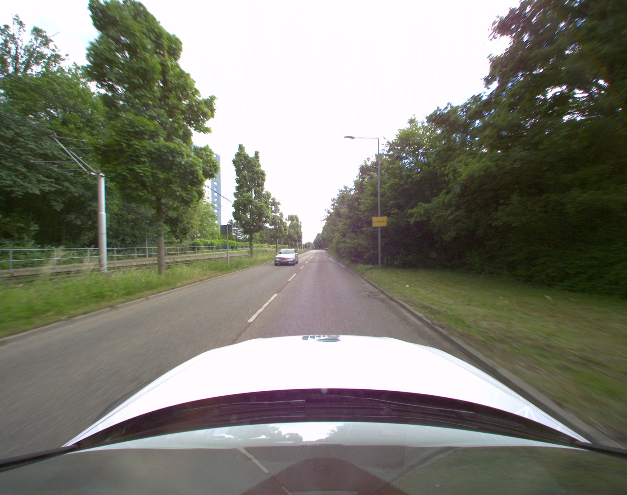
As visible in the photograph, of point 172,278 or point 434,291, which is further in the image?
point 172,278

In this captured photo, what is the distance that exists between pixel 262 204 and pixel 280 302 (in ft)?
53.7

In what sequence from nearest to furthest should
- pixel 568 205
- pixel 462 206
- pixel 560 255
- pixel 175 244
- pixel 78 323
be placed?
1. pixel 78 323
2. pixel 568 205
3. pixel 560 255
4. pixel 462 206
5. pixel 175 244

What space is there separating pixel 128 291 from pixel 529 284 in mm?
13200

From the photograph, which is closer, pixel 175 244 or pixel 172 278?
pixel 172 278

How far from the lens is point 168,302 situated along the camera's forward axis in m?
6.62

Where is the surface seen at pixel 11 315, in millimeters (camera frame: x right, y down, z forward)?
(-5702, 1266, 4358)

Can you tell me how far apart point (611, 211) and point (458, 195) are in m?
4.25

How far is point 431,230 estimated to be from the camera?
42.2 feet

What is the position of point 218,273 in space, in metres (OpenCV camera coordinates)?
(-5.23, 1.46, 12.38)

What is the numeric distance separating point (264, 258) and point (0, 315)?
19400 millimetres

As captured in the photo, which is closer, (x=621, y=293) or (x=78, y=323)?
(x=78, y=323)

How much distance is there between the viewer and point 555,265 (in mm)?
7437

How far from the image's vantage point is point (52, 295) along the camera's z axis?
17.3 feet

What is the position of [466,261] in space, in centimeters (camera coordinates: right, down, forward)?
(773, 81, 1218)

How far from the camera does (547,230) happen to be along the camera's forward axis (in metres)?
9.30

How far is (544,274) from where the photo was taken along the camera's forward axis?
7.90m

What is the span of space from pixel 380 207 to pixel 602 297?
10930mm

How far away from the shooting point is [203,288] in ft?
29.5

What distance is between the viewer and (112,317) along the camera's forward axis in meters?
5.20

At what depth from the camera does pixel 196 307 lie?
235 inches

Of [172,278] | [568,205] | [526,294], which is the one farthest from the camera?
[172,278]

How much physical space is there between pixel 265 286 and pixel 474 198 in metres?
9.46
